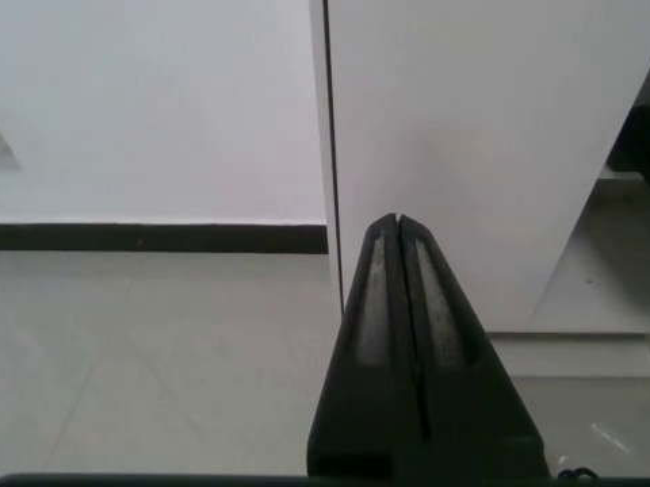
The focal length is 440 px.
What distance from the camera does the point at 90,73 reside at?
702 mm

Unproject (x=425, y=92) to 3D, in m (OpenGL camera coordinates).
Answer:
(0.086, 0.128, -0.368)

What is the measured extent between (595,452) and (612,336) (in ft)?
0.691

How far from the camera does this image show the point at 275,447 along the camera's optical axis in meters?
0.684

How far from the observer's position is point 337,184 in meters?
0.443

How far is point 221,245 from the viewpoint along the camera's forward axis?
907 mm

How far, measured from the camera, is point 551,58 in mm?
340

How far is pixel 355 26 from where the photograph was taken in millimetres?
335

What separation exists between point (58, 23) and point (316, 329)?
2.006 feet

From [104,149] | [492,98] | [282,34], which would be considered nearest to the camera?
[492,98]

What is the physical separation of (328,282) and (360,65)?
554 mm

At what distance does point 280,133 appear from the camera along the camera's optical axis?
29.13 inches

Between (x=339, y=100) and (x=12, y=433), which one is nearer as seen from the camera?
(x=339, y=100)

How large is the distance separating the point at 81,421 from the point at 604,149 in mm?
829

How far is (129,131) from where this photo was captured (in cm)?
76.5

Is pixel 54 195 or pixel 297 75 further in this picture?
pixel 54 195

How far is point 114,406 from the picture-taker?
29.41 inches

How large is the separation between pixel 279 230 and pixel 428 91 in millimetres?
545

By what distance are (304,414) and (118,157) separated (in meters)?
0.546

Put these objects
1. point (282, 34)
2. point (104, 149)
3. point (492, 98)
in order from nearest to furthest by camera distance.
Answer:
point (492, 98) → point (282, 34) → point (104, 149)

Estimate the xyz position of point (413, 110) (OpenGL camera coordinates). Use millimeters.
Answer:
(78, 117, -380)

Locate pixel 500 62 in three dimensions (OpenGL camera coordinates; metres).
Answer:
(0.142, 0.147, -0.346)
